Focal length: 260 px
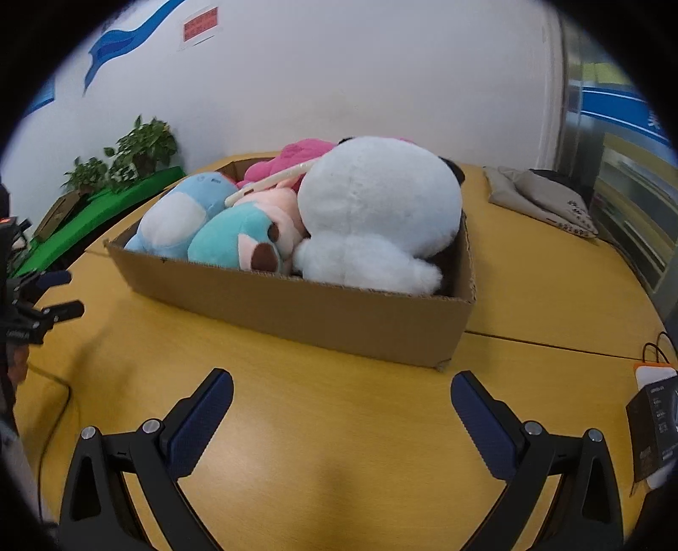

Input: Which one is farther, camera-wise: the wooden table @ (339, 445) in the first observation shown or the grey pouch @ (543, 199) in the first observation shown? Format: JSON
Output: {"answer": "grey pouch"}
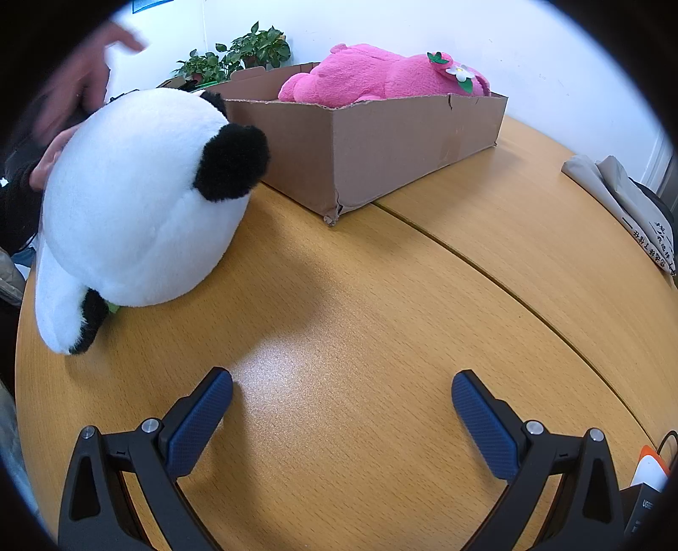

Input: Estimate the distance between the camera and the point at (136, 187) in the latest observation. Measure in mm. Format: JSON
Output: {"answer_mm": 74}
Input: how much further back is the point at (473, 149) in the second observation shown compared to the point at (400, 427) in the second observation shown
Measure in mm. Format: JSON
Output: {"answer_mm": 157}
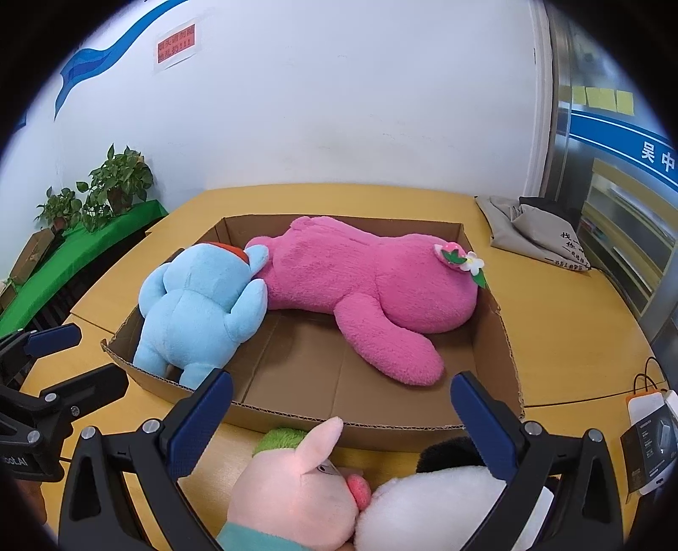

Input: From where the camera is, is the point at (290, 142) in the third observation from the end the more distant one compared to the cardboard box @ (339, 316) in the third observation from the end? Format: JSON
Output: {"answer": true}
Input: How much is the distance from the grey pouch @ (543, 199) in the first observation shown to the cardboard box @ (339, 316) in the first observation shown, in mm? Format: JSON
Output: {"answer_mm": 583}
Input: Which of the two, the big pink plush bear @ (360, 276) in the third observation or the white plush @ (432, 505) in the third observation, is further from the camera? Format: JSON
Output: {"answer": "big pink plush bear"}
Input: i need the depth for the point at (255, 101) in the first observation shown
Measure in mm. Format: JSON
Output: {"answer_mm": 795}
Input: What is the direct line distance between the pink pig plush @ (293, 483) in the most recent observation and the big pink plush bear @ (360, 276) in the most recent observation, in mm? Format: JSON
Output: {"answer_mm": 217}
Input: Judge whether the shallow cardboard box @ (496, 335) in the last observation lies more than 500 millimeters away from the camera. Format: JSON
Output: {"answer": false}
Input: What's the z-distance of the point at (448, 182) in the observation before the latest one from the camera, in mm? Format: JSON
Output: {"answer_mm": 222}
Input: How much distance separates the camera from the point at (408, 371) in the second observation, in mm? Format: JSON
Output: {"answer_mm": 119}
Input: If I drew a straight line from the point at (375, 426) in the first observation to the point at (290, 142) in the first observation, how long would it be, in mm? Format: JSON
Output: {"answer_mm": 1028}
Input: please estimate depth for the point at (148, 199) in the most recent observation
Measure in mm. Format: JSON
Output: {"answer_mm": 1008}
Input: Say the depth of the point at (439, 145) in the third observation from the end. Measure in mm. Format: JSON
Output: {"answer_mm": 774}
